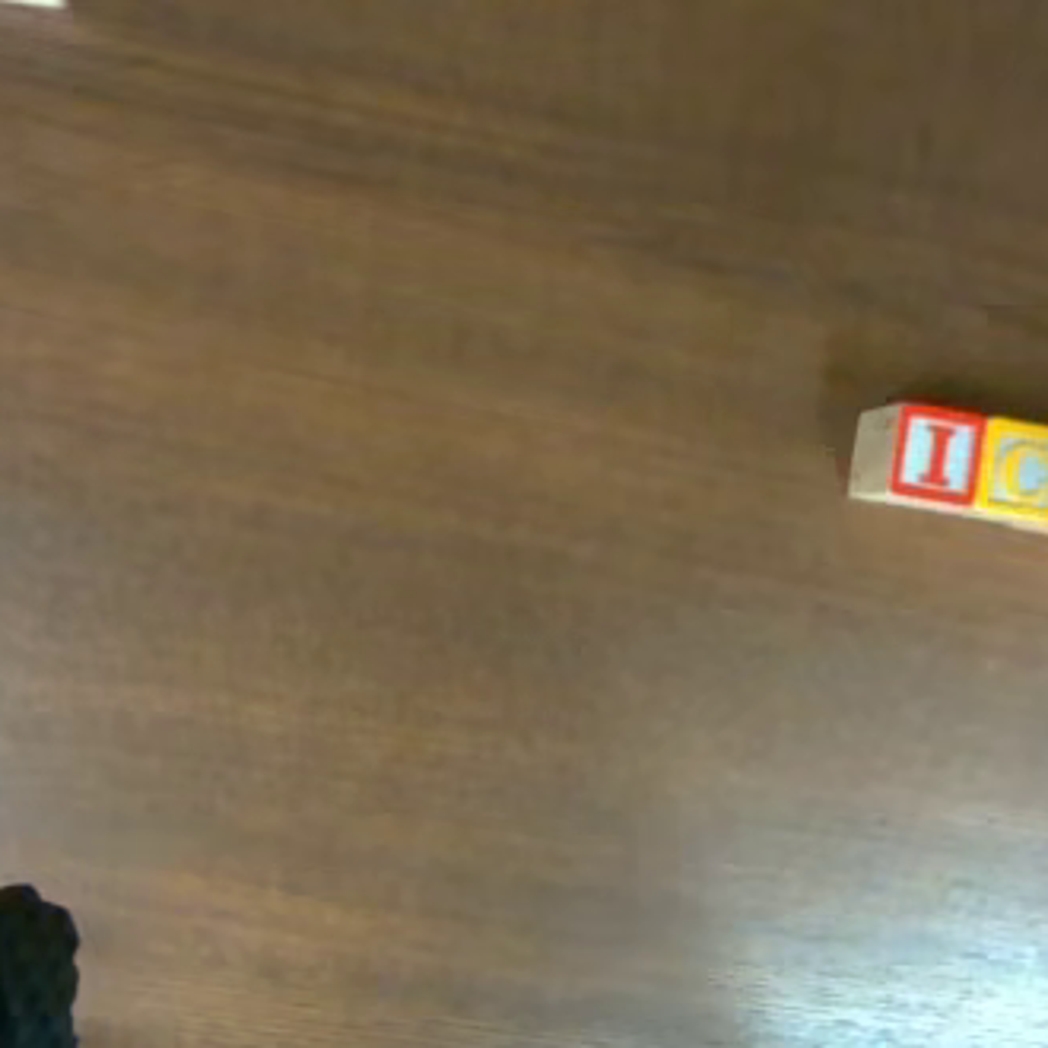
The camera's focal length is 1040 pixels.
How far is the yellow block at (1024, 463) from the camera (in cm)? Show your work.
Physical size ≈ 3.0 cm
Opposite edges: (1016, 517), (1031, 427)
Size in the image = √((1031 - 1016)² + (517 - 427)²) = 91 px
Distance = focal length · physical size / size in the image = 1040 · 3.0 / 91 = 34.3 cm
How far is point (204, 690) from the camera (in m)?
0.319
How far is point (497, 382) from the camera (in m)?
0.327
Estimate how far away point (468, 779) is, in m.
0.334
